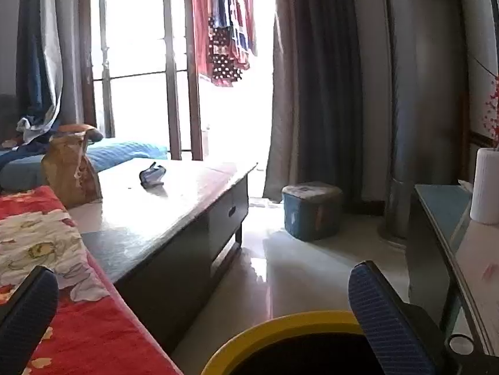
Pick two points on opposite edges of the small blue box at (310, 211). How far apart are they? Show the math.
Actual span ≈ 29.9 cm
Edges: (284, 213), (341, 209)
Span in pixels = √((341 − 284)² + (213 − 209)²) = 57 px
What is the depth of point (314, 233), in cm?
174.3
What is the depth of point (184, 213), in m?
1.07
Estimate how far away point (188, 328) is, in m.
1.11
